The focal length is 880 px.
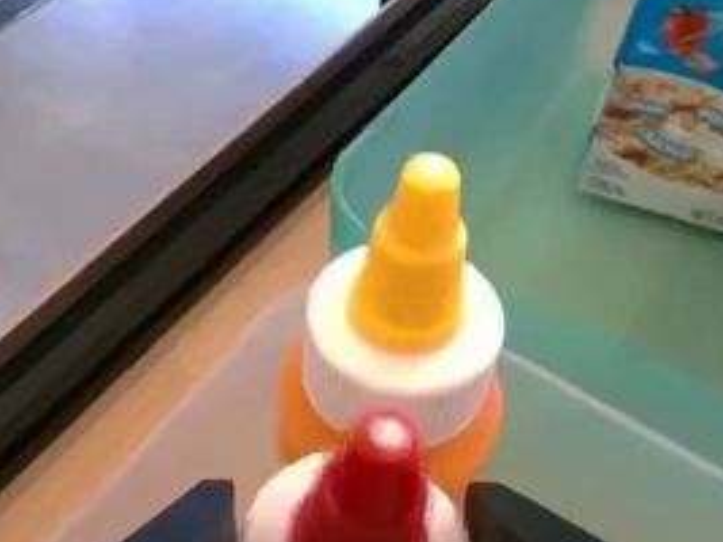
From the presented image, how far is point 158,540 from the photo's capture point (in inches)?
3.21

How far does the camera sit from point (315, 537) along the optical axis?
0.084 meters

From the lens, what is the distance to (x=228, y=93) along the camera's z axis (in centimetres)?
165.3

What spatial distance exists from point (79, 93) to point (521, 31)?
150.0 centimetres

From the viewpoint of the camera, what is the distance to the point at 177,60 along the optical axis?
1706 millimetres

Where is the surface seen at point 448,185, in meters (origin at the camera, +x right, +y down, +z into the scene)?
(0.009, -0.009, 0.100)

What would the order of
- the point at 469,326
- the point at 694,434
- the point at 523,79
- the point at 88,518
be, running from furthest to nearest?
the point at 523,79
the point at 694,434
the point at 88,518
the point at 469,326

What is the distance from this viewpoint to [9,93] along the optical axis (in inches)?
63.04

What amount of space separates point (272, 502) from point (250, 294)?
148 mm

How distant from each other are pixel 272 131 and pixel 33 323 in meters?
0.094

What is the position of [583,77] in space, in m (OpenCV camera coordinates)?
(0.070, -0.061, 0.300)

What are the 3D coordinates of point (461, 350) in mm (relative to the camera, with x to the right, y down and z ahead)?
(12, 10, 114)

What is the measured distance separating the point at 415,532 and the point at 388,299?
0.109ft

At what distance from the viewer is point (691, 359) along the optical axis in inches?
9.50

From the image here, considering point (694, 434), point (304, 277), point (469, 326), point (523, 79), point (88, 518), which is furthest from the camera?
point (523, 79)

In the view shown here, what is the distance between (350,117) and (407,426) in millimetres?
207

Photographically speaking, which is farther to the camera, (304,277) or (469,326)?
(304,277)

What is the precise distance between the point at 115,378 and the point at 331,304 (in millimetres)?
119

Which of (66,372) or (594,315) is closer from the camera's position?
(66,372)

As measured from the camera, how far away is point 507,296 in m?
0.250

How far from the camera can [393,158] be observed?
196 mm

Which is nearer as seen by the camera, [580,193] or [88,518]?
[88,518]

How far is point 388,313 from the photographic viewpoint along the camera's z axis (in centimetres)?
10.9
